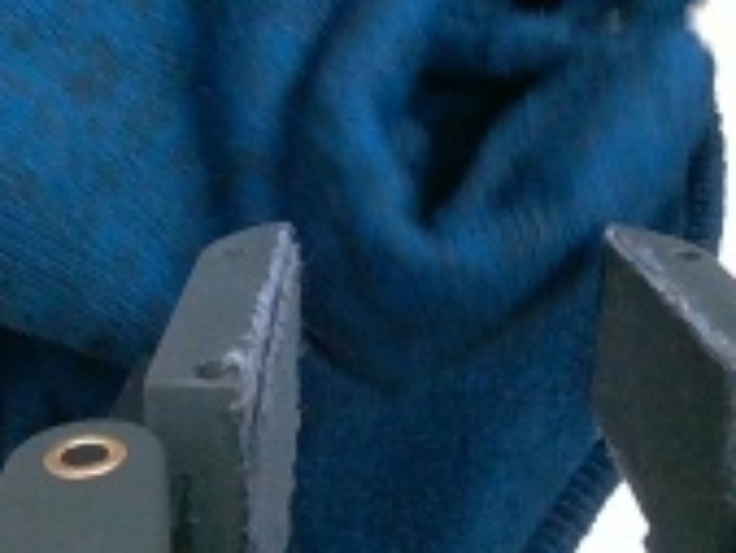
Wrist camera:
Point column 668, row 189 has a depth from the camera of 15.8 centimetres.
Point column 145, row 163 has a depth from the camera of 14.5 centimetres.
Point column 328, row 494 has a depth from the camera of 16.4 centimetres.
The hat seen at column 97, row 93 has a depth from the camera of 14.4 centimetres.
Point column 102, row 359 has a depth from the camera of 13.7 centimetres.
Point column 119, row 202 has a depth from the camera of 14.0 centimetres.
